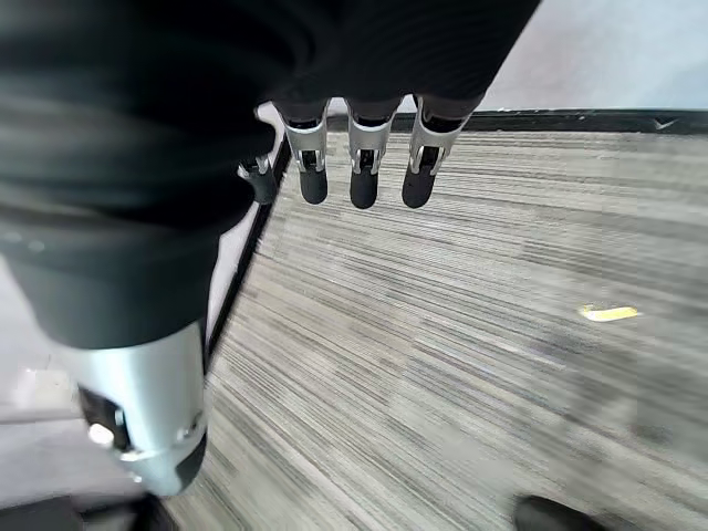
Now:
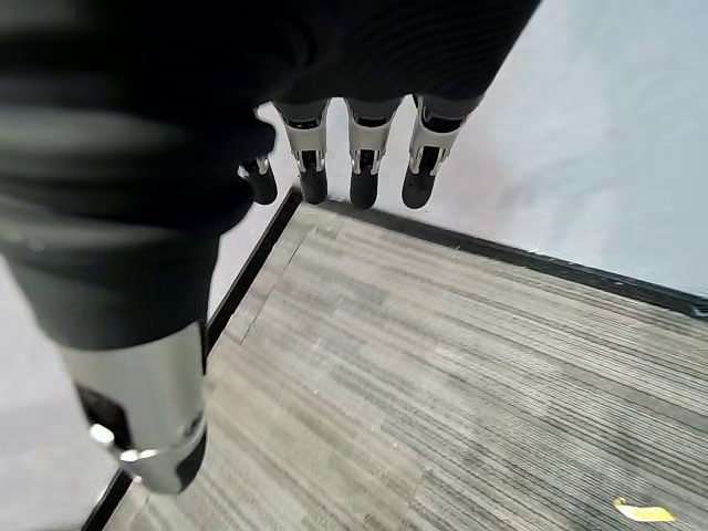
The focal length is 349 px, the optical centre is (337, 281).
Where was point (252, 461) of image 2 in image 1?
[292, 341]
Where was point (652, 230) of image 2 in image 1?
[585, 49]
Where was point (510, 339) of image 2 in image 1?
[489, 197]
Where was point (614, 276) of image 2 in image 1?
[576, 111]
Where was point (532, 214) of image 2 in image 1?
hidden
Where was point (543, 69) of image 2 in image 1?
out of view
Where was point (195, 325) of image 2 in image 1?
on the gripper
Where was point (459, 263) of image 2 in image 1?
hidden
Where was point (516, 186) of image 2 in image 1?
hidden
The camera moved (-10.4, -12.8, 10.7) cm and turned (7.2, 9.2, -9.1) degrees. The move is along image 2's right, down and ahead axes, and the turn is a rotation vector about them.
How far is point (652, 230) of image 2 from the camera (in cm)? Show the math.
Match in image 1: (585, 49)
Lens distortion: small
With the camera's turn undone = (585, 49) rotated by (-7.2, -9.2, 9.1) degrees = (521, 156)
Shift in x = 521 − 652 = -131 px
Pixels from centre = 521 − 337 = 184 px
Depth = (focal length × move right − pixels from centre × move ahead) / shift = (349 × (-10.4) − 184 × 10.7) / (-131) = (-3629.6 − 1968.8) / (-131) = -5598.4 / (-131) = 42.7 cm
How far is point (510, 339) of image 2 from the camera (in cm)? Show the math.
Match in image 1: (489, 197)
Lens distortion: small
With the camera's turn undone = (489, 197) rotated by (-7.2, -9.2, 9.1) degrees = (431, 264)
Shift in x = 431 − 510 = -79 px
Pixels from centre = 431 − 337 = 94 px
Depth = (focal length × move right − pixels from centre × move ahead) / shift = (349 × (-10.4) − 94 × 10.7) / (-79) = (-3629.6 − 1005.8) / (-79) = -4635.4 / (-79) = 58.7 cm
